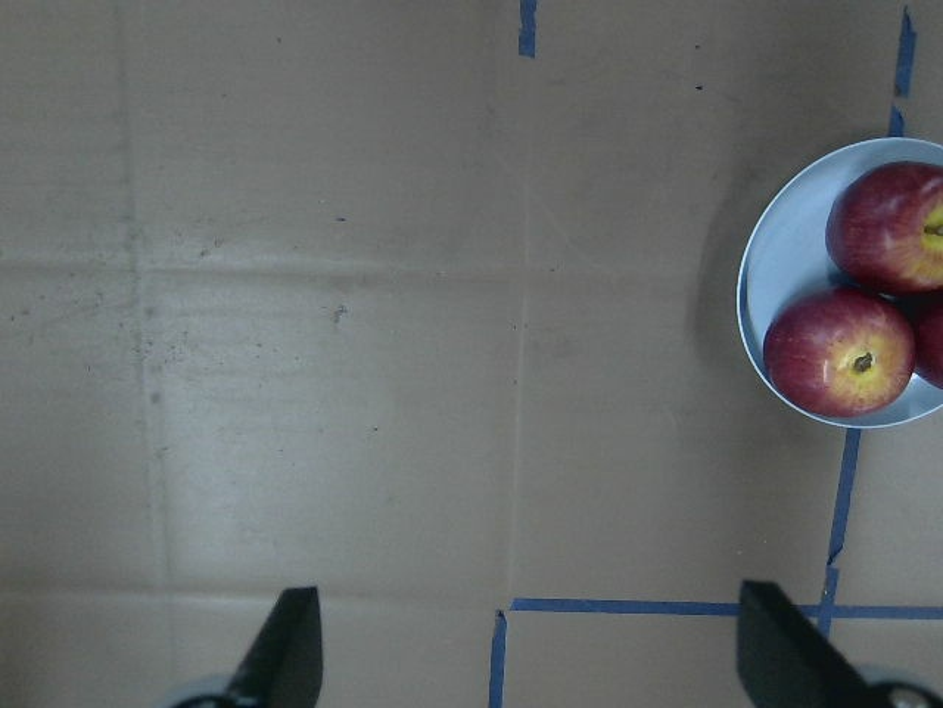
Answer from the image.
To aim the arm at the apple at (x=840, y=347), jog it 19.5 cm right and 4.1 cm up.
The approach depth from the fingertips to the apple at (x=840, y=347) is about 23.2 cm.
